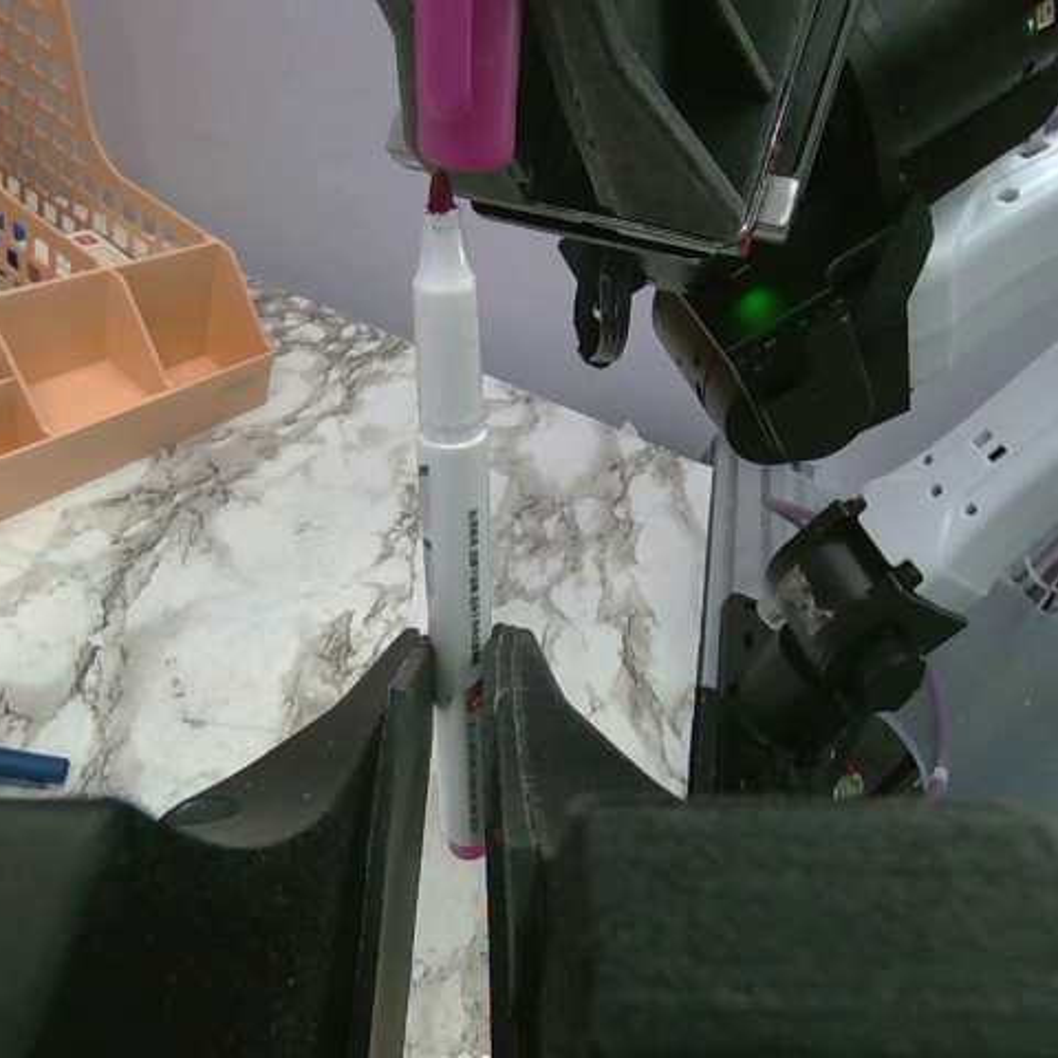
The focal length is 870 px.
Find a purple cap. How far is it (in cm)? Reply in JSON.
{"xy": [466, 38], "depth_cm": 8.6}
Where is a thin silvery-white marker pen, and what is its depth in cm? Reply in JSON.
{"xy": [452, 441], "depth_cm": 11.9}
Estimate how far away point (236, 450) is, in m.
0.548
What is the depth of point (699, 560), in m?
0.620
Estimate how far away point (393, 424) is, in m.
0.621
